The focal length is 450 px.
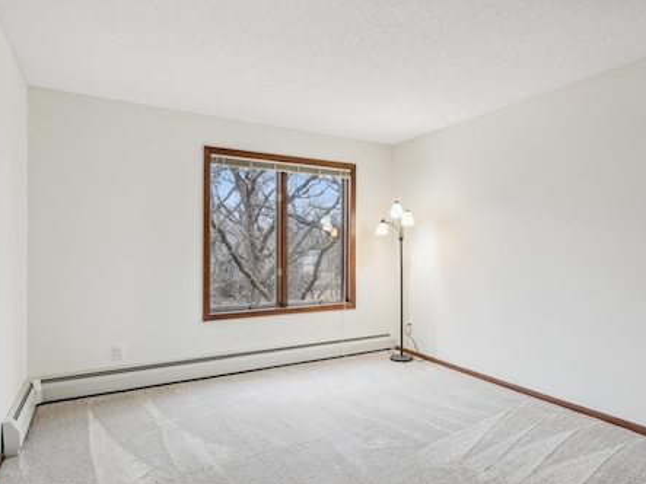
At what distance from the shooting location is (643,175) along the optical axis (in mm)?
2774

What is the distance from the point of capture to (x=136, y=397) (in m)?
3.87

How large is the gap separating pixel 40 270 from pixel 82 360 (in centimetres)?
80

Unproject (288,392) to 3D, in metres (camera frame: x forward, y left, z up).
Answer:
(3.86, 0.28, -1.28)

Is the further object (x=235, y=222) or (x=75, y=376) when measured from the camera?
(x=235, y=222)

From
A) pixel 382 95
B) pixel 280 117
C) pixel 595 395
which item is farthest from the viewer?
pixel 280 117

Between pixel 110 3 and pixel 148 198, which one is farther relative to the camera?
pixel 148 198

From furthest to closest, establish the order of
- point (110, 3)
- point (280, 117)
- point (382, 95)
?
point (280, 117) → point (382, 95) → point (110, 3)

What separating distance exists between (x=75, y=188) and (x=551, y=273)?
3916 mm

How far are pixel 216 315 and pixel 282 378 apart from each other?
2.85 ft

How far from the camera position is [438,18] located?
245cm

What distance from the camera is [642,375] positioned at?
277 centimetres

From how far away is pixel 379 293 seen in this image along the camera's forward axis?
5.27m

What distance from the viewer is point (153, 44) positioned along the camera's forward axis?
2.99 m

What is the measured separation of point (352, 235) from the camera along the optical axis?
514cm

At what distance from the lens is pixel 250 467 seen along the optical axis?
8.56 feet

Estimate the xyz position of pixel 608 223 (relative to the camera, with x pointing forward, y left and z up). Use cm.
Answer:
(300, -205, 13)

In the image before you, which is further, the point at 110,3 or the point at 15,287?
the point at 15,287

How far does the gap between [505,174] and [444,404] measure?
204 centimetres

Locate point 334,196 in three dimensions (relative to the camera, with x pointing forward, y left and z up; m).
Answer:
(5.20, -0.16, 0.52)

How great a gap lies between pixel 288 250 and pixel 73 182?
1965 millimetres

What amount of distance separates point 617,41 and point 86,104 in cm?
398

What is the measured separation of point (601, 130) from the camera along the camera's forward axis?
305cm
